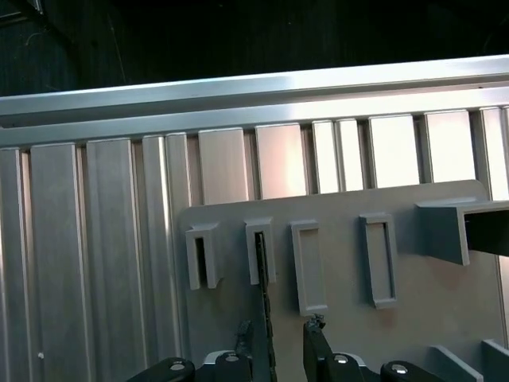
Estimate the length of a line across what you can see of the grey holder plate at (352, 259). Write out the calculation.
Real size: about 21.4 cm
Edges: (187, 292), (499, 274)
Size in the image = sqrt((499 - 187)^2 + (292 - 274)^2) = 313 px
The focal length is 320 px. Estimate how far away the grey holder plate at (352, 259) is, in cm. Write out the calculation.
Depth = focal length * real size / size in the image = 320 * 21.4 / 313 = 21.9 cm
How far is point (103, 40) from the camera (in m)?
1.013
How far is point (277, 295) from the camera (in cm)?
20.9
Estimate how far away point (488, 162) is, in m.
0.219
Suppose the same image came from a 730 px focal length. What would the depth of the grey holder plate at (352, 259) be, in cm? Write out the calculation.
Depth = focal length * real size / size in the image = 730 * 21.4 / 313 = 49.9 cm
